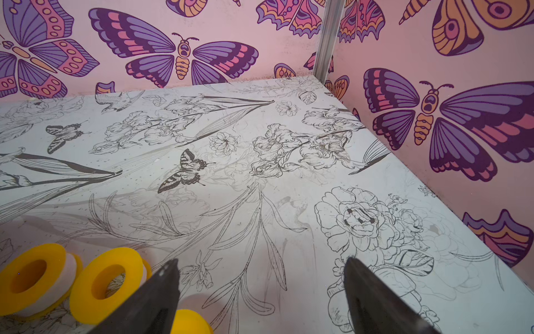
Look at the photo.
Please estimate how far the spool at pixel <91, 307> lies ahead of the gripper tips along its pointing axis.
The spool at pixel <91, 307> is 0.029 metres ahead.

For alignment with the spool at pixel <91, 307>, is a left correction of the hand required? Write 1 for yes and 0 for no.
1

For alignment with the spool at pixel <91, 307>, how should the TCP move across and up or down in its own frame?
Move 0.147 metres left and 0.087 metres down.

